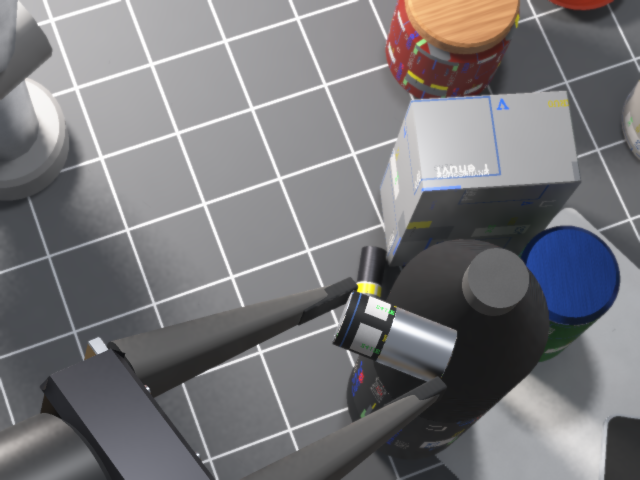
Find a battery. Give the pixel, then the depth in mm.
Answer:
(394, 337), 589 mm

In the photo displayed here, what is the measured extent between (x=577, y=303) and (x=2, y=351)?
0.40 m

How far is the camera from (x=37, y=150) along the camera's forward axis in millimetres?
947

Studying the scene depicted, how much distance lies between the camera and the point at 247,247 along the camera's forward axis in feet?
3.19

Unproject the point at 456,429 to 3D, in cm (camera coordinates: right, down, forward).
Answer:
(8.3, 11.5, 82.0)

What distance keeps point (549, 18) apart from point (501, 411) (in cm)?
31.3

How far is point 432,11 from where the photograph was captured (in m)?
0.93

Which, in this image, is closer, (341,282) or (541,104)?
(341,282)

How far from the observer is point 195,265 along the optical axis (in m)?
0.97

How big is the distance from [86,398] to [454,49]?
502mm

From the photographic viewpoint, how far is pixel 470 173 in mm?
825

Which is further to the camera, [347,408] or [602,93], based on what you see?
[602,93]

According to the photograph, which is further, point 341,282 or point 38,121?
point 38,121

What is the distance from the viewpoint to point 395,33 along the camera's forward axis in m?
0.97

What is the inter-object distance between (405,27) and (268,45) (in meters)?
0.12

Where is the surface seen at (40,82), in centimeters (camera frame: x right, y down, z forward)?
(-20.7, -11.7, 99.9)

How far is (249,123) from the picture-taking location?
1.00 meters

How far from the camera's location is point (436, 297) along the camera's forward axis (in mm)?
689
